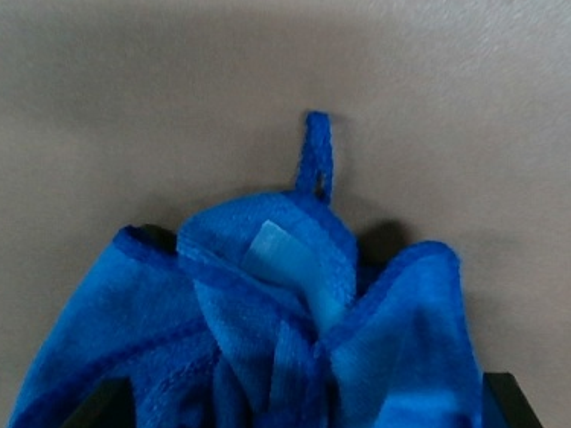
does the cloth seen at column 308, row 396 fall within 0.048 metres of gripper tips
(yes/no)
Yes.
